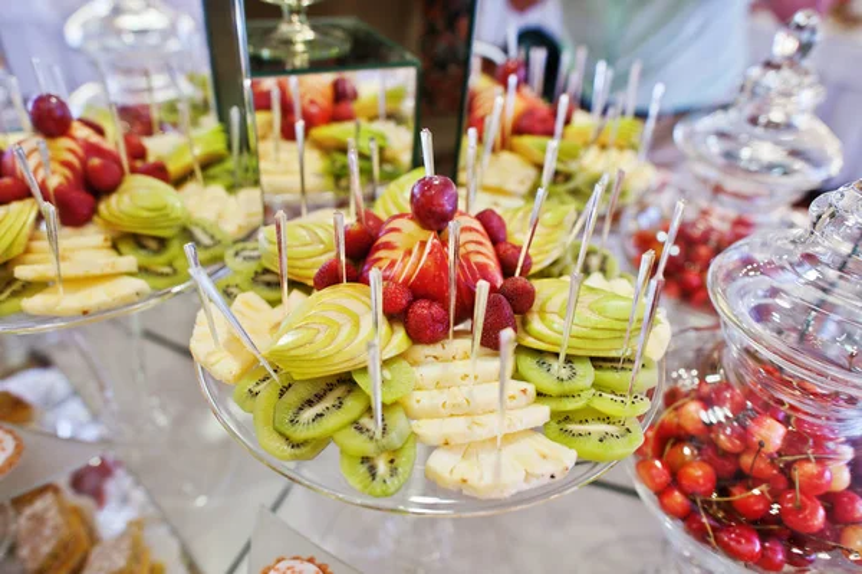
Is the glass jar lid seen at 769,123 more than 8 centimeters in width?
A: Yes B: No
A
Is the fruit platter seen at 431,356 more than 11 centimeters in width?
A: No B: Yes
B
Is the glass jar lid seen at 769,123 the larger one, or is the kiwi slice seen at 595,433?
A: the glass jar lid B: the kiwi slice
A
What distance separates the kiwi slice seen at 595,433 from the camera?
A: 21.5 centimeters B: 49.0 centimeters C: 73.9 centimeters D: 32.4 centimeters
B
